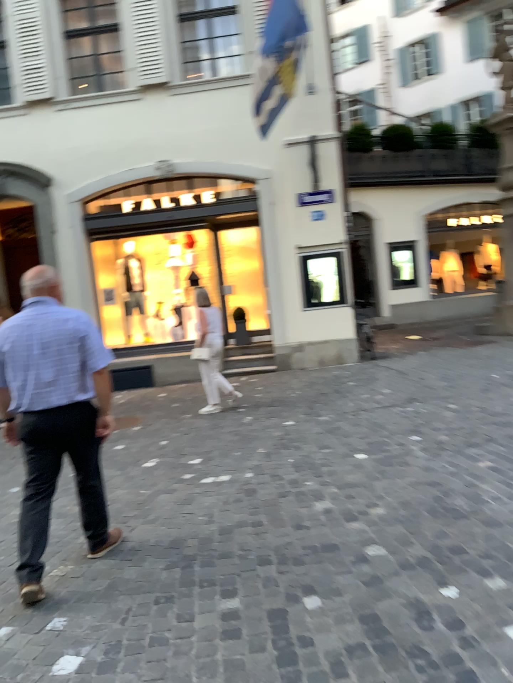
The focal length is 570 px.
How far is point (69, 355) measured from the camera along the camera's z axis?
2.94 m

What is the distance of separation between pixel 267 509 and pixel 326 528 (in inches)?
20.3

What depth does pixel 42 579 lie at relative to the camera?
302cm

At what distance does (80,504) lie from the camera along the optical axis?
3.22 meters

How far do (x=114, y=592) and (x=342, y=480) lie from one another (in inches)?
68.0

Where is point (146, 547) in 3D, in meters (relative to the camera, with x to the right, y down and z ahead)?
(-0.62, 1.23, 3.28)

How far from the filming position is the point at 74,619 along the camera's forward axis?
2.61m

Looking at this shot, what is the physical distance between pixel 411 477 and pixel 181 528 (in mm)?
1542

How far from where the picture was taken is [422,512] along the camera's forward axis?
3.22 metres

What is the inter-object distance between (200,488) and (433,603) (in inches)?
85.2

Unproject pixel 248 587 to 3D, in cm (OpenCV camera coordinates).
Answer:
(-3, 119, 268)

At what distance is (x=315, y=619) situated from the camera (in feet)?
7.72

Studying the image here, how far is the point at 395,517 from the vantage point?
320 centimetres

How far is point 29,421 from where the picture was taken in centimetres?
289

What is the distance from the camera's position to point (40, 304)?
301 centimetres

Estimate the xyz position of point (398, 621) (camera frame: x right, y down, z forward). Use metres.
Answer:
(0.57, 1.14, 2.26)
